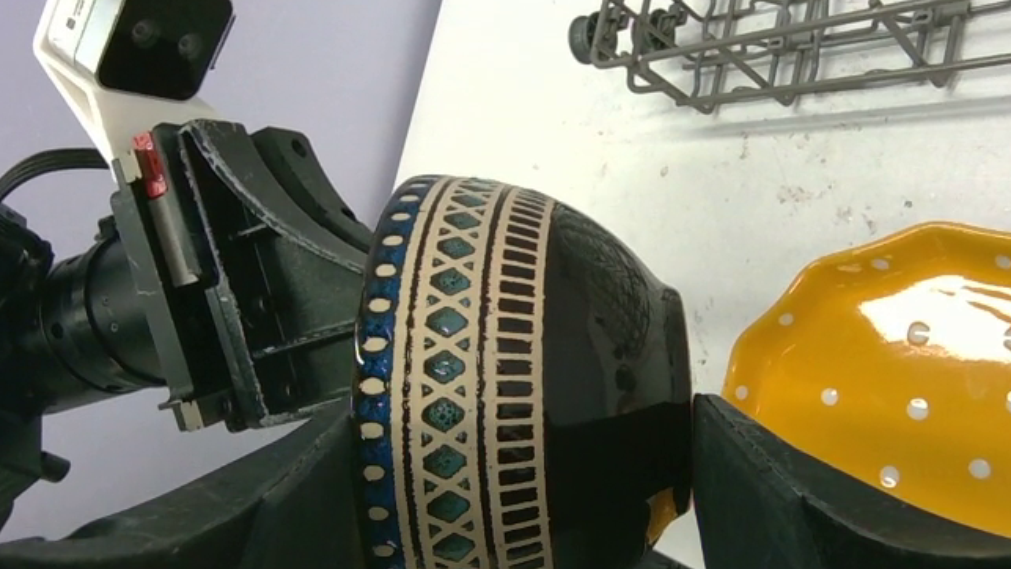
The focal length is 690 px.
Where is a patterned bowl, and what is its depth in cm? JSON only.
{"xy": [521, 385], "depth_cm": 11.6}
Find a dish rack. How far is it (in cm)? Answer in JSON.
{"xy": [854, 40], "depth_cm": 38.2}
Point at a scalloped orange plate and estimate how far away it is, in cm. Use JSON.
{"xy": [966, 362], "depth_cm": 27.2}
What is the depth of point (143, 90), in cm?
22.8
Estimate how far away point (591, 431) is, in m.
0.12
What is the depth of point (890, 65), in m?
0.37
